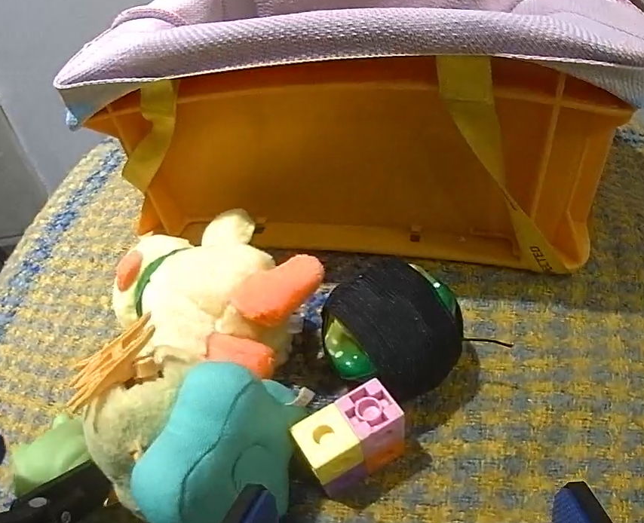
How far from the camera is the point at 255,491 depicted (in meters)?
0.098

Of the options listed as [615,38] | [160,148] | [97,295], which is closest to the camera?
[615,38]

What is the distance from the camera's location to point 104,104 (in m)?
0.210

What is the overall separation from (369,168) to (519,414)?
139 mm

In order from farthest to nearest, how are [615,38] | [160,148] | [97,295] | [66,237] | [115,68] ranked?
[66,237], [97,295], [160,148], [115,68], [615,38]

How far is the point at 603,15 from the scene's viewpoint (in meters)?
0.157

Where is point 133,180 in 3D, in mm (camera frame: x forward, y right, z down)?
(255, -112, -52)

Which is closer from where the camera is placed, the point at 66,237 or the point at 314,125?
the point at 314,125

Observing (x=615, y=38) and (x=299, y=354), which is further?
(x=299, y=354)

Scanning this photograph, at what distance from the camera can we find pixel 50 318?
281 millimetres

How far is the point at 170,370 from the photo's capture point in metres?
0.166

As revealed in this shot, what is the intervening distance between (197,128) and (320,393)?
0.146m

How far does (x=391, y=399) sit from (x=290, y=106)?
13.7cm

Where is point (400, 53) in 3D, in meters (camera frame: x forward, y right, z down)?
(0.160, 0.025, -0.079)

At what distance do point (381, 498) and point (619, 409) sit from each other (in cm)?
11.8

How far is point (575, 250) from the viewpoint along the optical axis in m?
0.224

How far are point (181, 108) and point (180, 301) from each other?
95 mm

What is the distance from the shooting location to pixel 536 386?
0.618 feet

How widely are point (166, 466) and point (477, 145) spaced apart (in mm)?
172

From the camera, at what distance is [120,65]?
0.630ft

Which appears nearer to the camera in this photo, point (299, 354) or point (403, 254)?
point (299, 354)

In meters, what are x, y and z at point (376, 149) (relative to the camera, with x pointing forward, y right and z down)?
(0.218, 0.024, -0.055)

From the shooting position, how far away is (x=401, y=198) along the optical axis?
0.242 meters
